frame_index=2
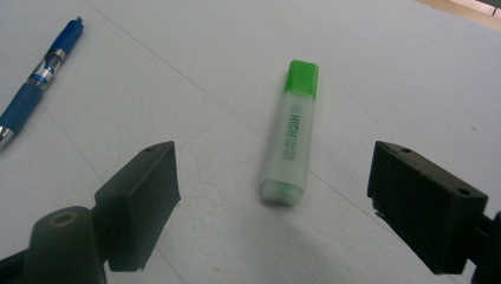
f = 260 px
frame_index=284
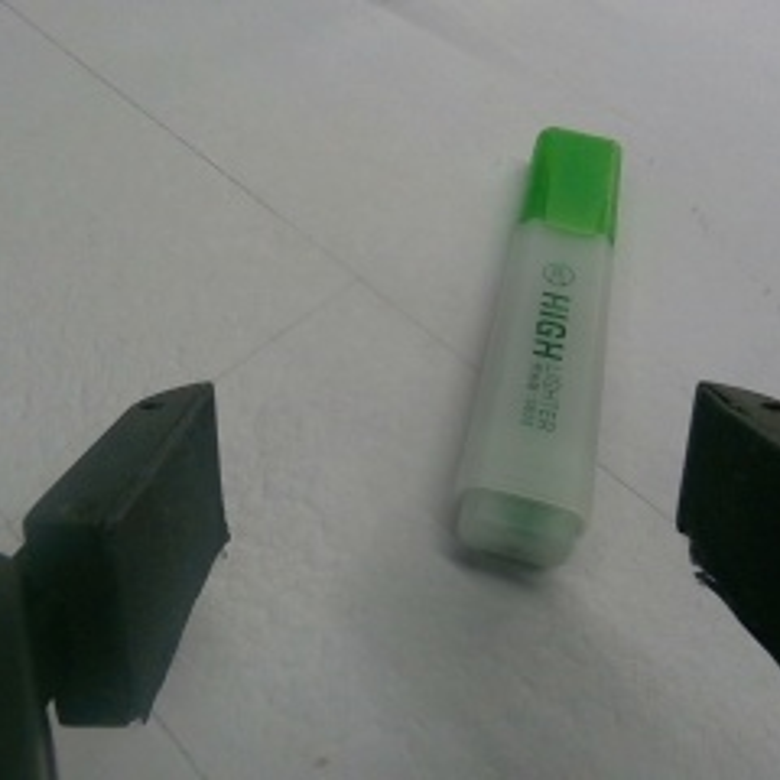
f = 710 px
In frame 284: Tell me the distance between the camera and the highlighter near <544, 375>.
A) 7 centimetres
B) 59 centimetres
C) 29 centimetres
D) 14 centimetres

D

